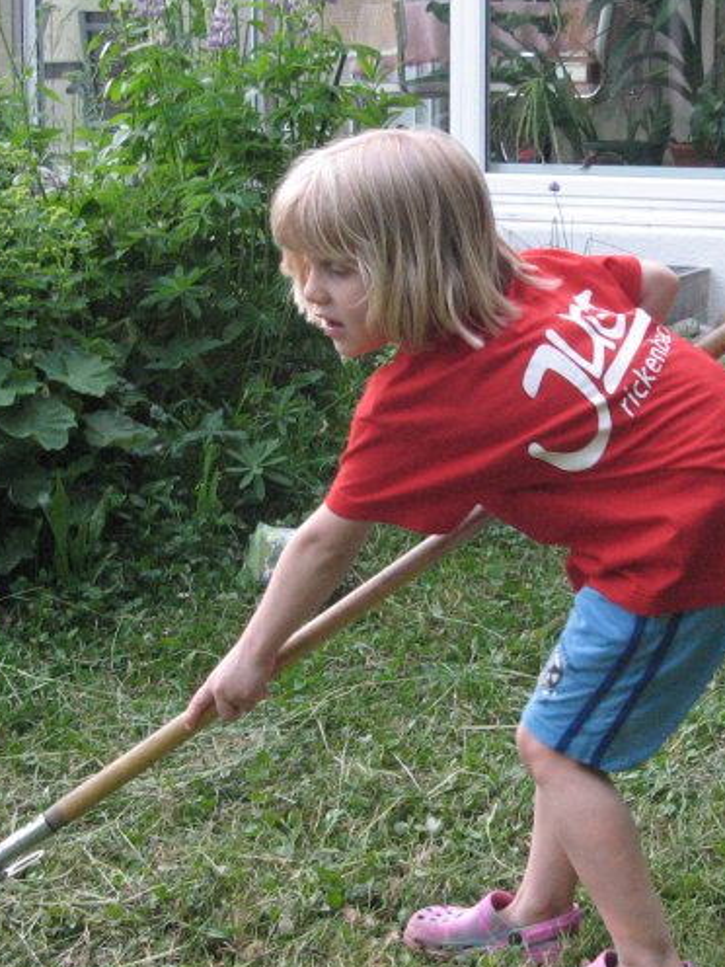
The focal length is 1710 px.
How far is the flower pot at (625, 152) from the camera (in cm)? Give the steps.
Opposite edges: (585, 151), (666, 151)
Real size ≈ 33.1 cm
Apparent size = 666 − 585 = 81 px
Distance from the camera = focal length × real size / apparent size = 1710 × 33.1 / 81 = 698.8 cm
